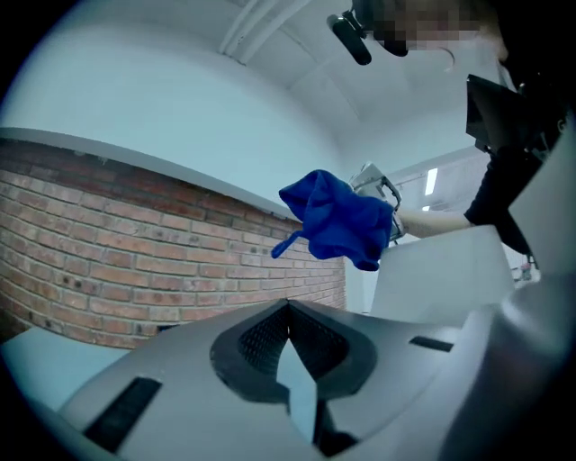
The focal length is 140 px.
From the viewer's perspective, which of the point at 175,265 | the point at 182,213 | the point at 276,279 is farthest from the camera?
the point at 276,279

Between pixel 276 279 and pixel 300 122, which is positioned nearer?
pixel 276 279

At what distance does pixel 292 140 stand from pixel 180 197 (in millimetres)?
928

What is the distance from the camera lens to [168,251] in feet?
1.391

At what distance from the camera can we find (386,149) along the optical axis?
139.3 centimetres

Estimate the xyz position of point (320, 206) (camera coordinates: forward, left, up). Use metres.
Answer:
(0.144, -0.037, 0.027)

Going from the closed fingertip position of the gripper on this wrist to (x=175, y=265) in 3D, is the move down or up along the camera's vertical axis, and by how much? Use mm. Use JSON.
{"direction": "down", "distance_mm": 76}

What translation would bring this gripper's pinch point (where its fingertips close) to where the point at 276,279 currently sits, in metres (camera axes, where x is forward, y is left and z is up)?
(0.658, 0.068, -0.227)

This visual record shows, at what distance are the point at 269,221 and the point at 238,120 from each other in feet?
2.082

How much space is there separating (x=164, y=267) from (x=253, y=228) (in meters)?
0.458

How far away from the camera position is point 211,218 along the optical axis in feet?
1.895

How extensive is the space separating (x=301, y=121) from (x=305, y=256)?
54.17 inches

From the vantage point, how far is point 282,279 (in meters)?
0.797

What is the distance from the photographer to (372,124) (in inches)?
60.50

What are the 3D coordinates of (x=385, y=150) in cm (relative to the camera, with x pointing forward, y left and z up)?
(140.2, -129.9, 107.0)

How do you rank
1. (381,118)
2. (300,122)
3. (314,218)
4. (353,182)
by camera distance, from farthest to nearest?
1. (381,118)
2. (300,122)
3. (353,182)
4. (314,218)

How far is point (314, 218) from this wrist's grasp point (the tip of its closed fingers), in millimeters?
77

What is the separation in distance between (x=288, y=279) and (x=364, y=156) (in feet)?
6.273

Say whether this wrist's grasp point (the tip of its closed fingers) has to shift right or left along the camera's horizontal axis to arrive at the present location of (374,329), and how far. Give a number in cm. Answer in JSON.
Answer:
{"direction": "right", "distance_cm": 3.7}

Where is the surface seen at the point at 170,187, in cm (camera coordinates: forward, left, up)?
(46.1, 49.7, 18.9)

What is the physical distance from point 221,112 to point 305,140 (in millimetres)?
824

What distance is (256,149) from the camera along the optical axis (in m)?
0.678

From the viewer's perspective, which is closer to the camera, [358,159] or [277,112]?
[277,112]

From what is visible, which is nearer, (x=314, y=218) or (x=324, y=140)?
(x=314, y=218)

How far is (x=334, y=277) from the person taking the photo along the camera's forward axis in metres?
1.248

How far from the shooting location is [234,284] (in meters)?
0.588

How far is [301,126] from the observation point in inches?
46.62
